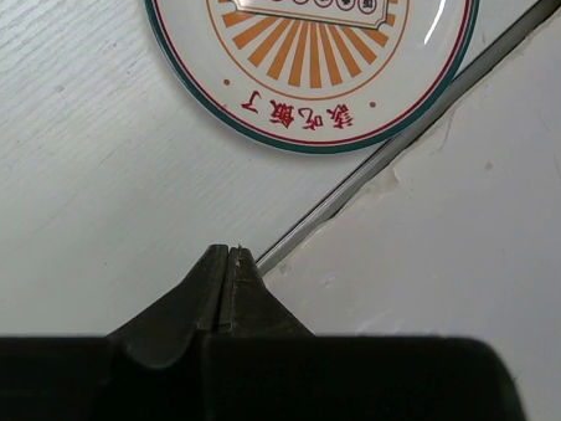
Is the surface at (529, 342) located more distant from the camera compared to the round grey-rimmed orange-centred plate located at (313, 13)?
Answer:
Yes.
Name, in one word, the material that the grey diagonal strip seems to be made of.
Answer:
Metal
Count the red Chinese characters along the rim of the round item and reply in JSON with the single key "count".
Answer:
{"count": 4}
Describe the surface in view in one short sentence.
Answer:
It is a pale, whitish surface crossed by a diagonal grey strip.
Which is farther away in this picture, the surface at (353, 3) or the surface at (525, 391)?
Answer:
The surface at (525, 391).
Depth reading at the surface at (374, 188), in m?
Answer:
0.278 m.
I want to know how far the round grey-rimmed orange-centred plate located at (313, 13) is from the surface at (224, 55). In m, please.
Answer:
0.052 m.
